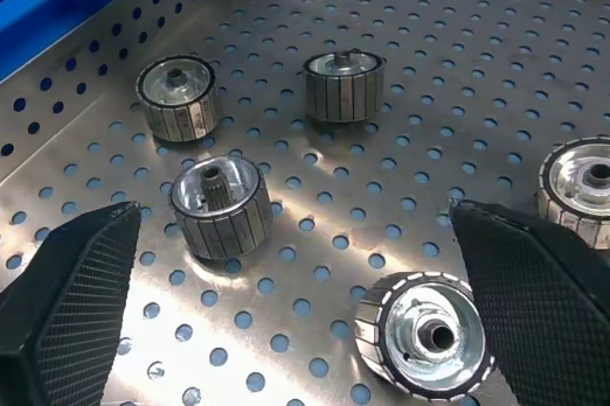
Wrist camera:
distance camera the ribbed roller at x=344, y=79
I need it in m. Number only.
0.223
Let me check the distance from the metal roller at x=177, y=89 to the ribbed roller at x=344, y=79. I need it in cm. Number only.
8.3
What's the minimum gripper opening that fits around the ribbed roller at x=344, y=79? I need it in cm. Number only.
3.8
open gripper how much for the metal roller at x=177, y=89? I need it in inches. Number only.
1.5
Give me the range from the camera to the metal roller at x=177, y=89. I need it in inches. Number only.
9.2
